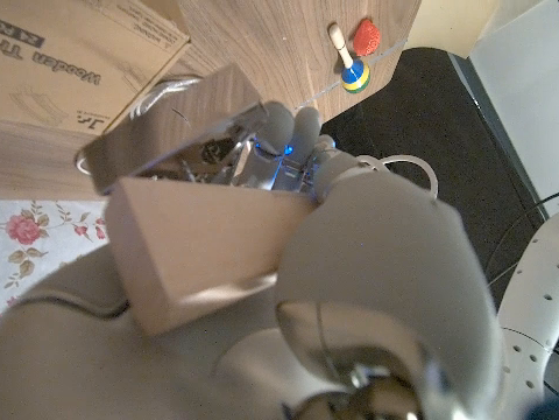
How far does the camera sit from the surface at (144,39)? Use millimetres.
Approximately 197 mm
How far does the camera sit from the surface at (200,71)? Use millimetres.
Approximately 360 mm
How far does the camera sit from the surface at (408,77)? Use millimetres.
Approximately 1655 mm
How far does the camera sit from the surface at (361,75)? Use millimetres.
Approximately 513 mm
